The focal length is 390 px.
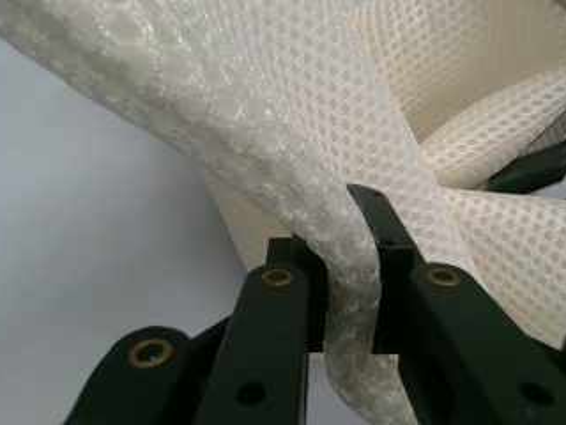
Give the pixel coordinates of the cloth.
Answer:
(453, 87)

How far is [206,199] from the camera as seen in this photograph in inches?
8.39

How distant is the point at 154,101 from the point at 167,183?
0.147m

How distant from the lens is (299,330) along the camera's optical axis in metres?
0.062

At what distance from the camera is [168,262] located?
196mm

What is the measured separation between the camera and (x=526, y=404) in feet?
0.155

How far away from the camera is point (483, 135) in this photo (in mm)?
175

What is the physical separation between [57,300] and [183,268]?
2.21 inches

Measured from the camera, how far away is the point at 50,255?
0.180 meters

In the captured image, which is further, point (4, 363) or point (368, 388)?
point (4, 363)

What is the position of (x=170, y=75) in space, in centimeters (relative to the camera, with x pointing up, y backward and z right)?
(2.3, -6.6, -1.9)

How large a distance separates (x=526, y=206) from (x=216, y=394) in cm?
16.3

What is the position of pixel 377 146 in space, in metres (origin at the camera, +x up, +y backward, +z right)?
(0.024, -0.139, 0.035)

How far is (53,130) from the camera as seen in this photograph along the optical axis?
198 millimetres

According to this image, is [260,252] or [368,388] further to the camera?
[260,252]

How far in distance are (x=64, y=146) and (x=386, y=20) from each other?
174 millimetres

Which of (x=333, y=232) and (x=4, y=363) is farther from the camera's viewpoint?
(x=4, y=363)

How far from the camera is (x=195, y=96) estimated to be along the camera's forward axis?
0.223 ft
